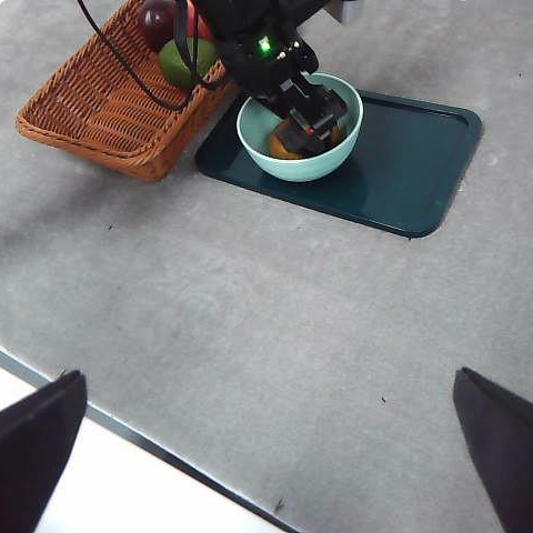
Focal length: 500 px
Operator: Which way, and how far, should the hand shift sideways to be centered on the dark tray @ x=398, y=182, in m?
Robot: right: 0.123 m
Operator: Measured only along the gripper's pointing direction, how far away from the fingertips is the dark tray, in m?
Robot: 0.372 m
